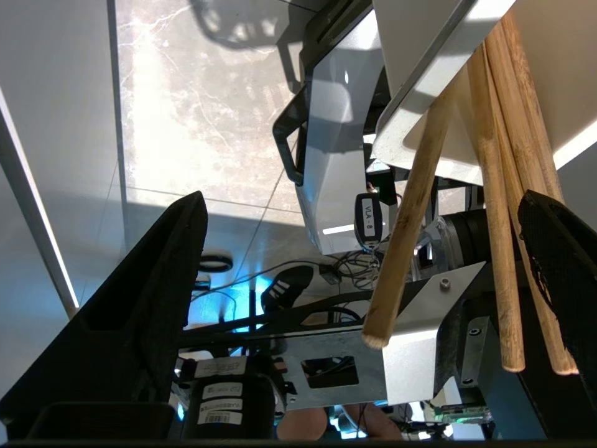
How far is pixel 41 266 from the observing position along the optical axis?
47.0cm

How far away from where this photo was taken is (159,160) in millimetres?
955

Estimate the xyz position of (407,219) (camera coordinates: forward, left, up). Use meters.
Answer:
(0.104, -0.028, 0.001)

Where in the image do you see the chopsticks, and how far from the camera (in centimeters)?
[410, 211], 10.4 centimeters

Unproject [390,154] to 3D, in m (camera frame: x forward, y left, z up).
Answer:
(0.136, -0.031, 0.024)

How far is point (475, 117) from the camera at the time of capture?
5.50 inches

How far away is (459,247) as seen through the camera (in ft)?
1.406

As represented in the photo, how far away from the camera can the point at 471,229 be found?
0.432m

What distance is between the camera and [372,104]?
0.538m

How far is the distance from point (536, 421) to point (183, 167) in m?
0.879

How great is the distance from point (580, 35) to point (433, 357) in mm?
306

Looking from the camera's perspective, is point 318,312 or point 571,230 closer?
point 571,230

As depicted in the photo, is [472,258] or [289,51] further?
[289,51]

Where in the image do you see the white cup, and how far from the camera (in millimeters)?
[462, 51], 105 millimeters

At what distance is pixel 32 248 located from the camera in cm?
43.5

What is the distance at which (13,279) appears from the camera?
1.307ft

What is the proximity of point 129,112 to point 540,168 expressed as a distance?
841mm

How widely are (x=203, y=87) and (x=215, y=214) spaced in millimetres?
443

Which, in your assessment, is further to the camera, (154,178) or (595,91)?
(154,178)
